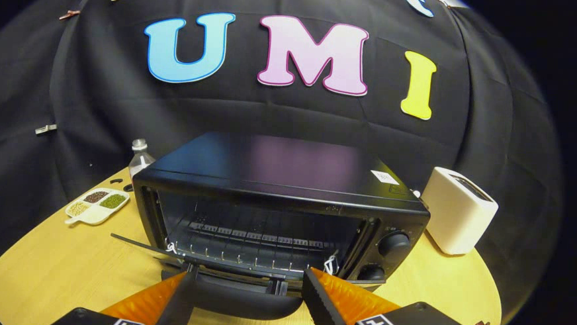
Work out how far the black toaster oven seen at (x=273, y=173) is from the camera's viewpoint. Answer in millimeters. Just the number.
230
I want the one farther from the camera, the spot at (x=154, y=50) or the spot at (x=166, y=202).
spot at (x=154, y=50)
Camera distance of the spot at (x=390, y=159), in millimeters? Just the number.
749
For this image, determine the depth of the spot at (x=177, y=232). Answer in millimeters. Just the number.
277
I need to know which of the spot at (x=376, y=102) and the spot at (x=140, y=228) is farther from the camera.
spot at (x=376, y=102)
